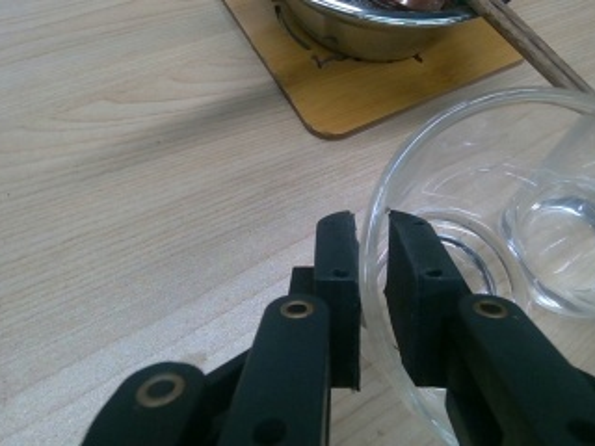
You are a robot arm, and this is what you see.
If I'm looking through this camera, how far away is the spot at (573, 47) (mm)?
about 220 mm

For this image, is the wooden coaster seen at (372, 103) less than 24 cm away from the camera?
yes

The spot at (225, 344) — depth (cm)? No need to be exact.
about 15 cm

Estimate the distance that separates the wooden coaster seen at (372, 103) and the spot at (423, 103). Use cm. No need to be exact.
about 3 cm

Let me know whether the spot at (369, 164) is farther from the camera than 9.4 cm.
yes

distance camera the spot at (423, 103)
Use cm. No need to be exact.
about 20 cm

